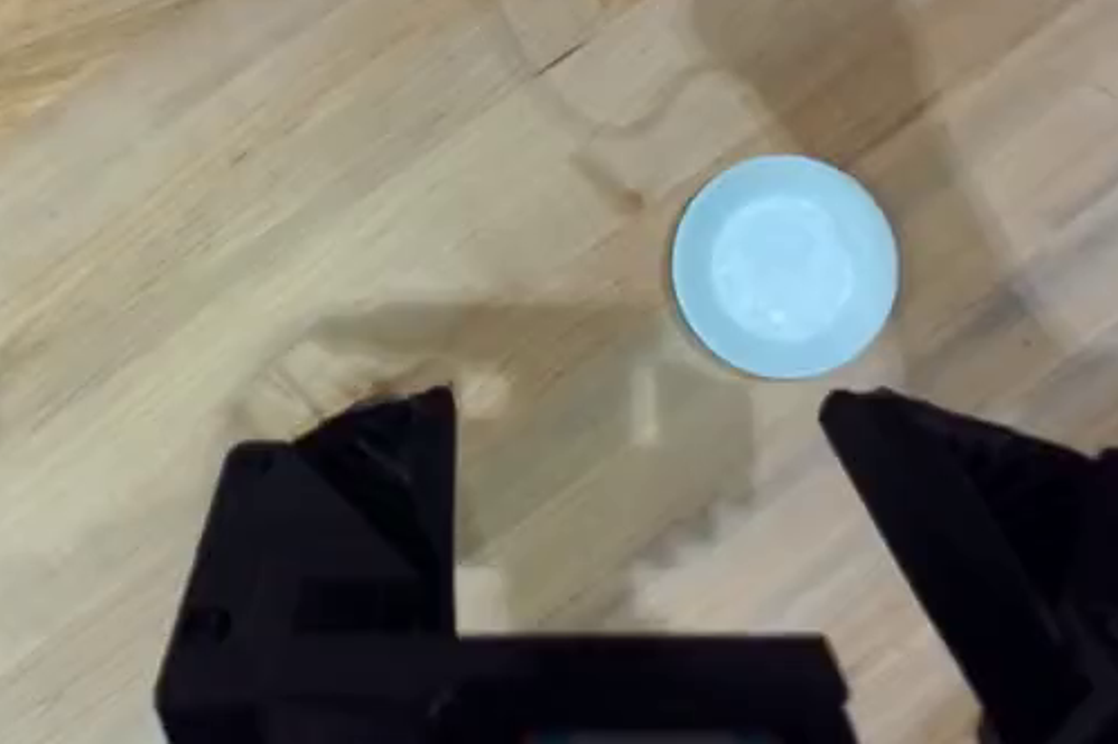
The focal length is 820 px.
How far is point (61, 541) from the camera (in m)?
0.41
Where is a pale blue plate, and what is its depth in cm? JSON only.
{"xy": [783, 254], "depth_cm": 42.0}
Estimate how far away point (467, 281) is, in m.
0.42
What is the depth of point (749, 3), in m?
0.43
